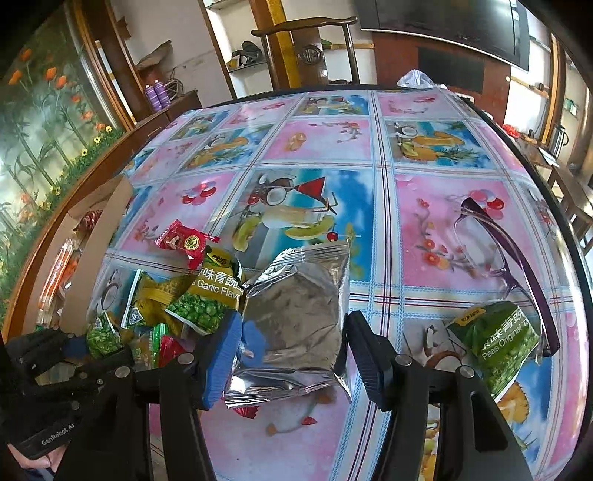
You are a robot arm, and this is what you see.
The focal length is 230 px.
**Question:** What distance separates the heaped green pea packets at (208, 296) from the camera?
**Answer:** 5.1 in

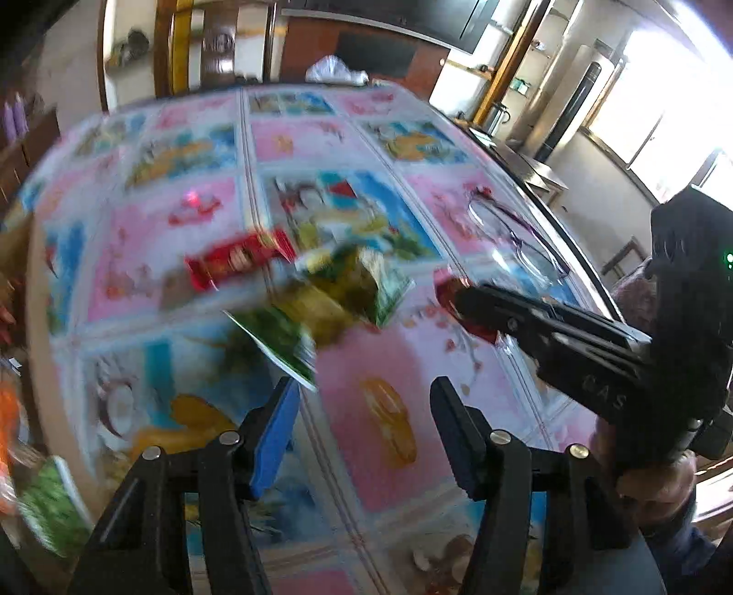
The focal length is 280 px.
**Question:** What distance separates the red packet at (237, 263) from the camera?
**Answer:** 6.1 in

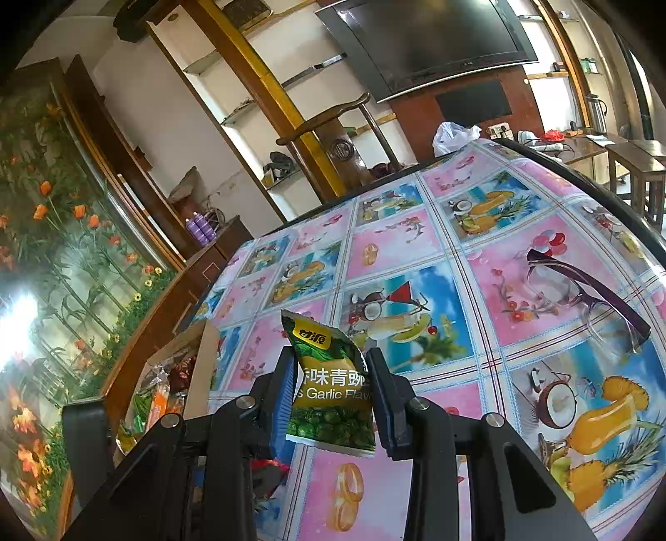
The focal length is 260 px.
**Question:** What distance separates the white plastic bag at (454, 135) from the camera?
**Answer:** 45.5 in

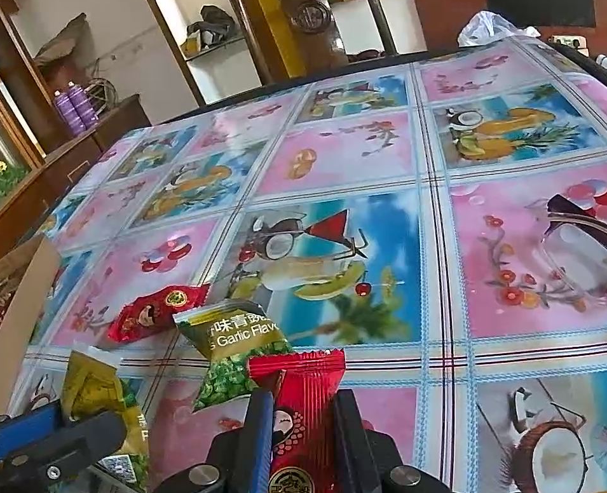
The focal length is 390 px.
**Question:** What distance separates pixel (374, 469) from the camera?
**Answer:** 3.0 in

